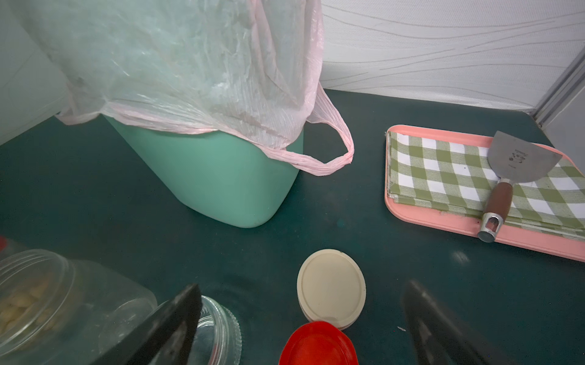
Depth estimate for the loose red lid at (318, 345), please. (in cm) The loose red lid at (318, 345) sits about 20.4 cm away.
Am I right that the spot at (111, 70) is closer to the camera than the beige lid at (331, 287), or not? Yes.
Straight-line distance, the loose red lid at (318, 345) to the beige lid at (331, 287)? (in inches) It comes to 2.1 in.
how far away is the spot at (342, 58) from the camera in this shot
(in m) The spot at (342, 58) sits about 0.535 m away.
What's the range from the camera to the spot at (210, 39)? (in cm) Around 12.6 cm.
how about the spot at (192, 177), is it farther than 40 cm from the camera No.
